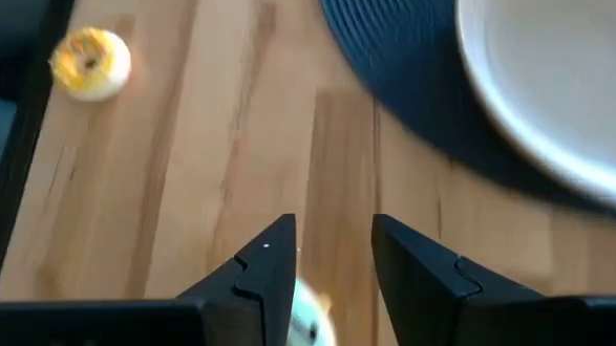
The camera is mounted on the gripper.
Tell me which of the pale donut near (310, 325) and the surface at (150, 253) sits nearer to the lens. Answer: The pale donut near (310, 325).
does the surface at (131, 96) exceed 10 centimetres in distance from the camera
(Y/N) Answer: Y.
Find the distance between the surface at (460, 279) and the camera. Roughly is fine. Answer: About 6 centimetres.
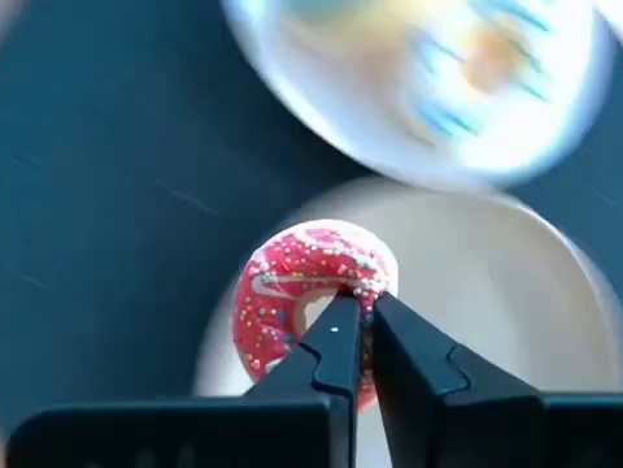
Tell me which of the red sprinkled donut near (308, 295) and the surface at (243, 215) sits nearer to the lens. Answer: The red sprinkled donut near (308, 295).
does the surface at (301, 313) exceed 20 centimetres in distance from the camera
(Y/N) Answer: N.
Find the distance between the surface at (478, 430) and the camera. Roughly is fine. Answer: About 4 centimetres.
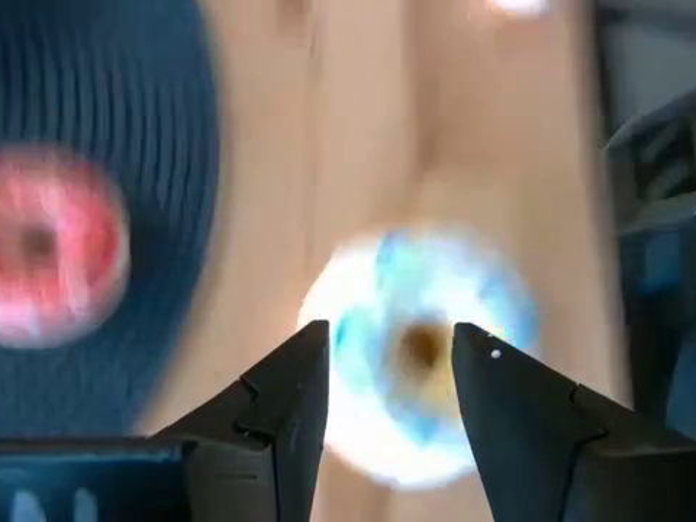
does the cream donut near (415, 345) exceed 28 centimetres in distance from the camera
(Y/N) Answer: N.
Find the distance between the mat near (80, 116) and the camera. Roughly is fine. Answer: About 15 centimetres.
